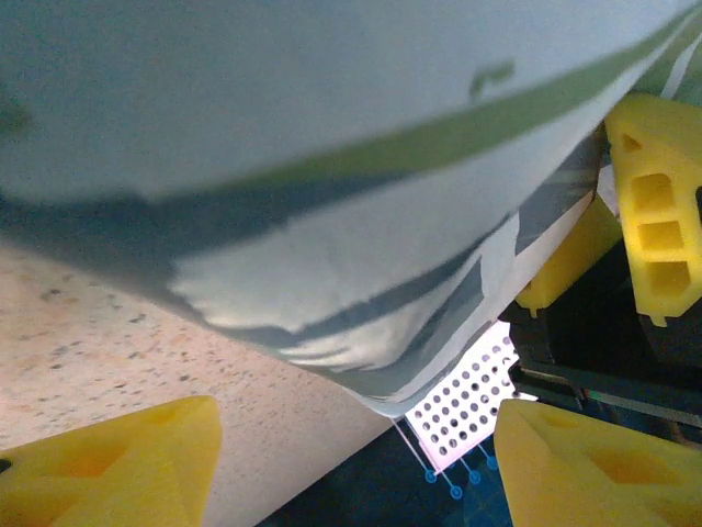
camera range to the perforated lavender basket: 17.8 inches
worktop (x, y): (x=89, y=331)
d(point (x=498, y=479), point (x=65, y=394)): 27.1 inches
